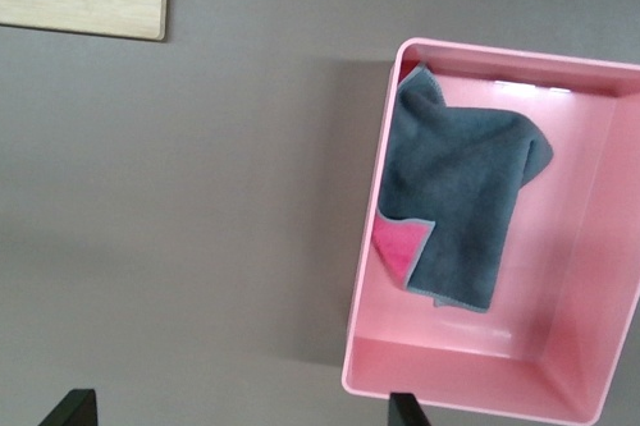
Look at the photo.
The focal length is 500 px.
> What left-right shift would put the TCP in line with the bin at (618,299)? (in inches) Round it. Spell it out.
right: thirteen inches
> Depth reading at the bin at (618,299)? (in inches) Round it. Spell it out.
eighteen inches
